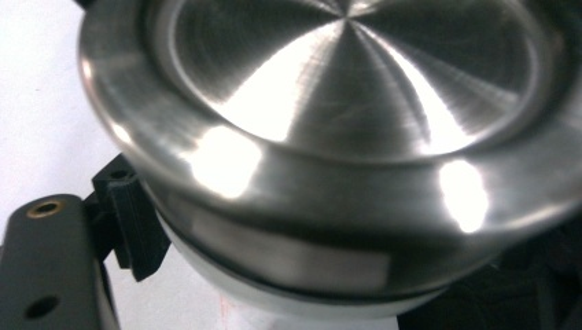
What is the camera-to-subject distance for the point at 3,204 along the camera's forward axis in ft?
0.685

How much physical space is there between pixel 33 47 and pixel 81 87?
0.280ft

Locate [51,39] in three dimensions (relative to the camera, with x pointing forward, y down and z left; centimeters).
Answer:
(31.6, -13.5, 25.6)

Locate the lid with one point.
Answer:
(343, 103)

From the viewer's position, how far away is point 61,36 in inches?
12.64

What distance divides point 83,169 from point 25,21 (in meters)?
0.232

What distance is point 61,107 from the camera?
0.264m

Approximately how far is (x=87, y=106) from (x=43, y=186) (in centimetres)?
8.4

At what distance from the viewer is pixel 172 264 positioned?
197 mm

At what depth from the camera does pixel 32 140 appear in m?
0.241

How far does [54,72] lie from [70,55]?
0.028 m

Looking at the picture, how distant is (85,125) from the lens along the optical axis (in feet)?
0.839

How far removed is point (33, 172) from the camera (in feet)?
0.737

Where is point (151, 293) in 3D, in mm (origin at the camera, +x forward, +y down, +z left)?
(186, 81, 88)

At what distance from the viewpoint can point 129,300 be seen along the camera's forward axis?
0.183 meters
